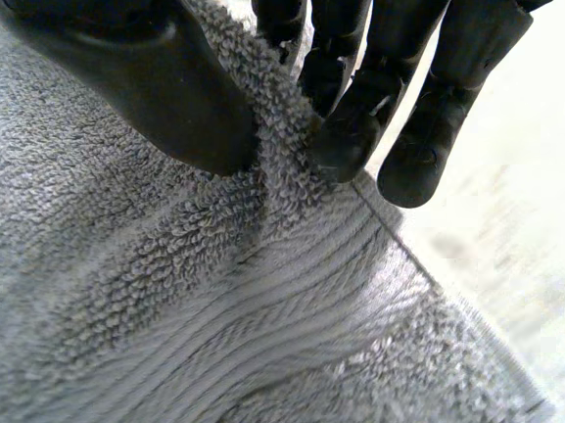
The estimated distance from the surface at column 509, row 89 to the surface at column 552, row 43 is 0.112 m.
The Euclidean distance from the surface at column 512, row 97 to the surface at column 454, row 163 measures 0.149 m.
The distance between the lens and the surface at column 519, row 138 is 0.579 m.
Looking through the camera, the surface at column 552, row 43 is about 0.616 m away.
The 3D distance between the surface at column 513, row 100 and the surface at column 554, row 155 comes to 0.106 m.
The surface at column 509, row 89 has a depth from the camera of 0.605 m.
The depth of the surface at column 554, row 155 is 0.564 m.
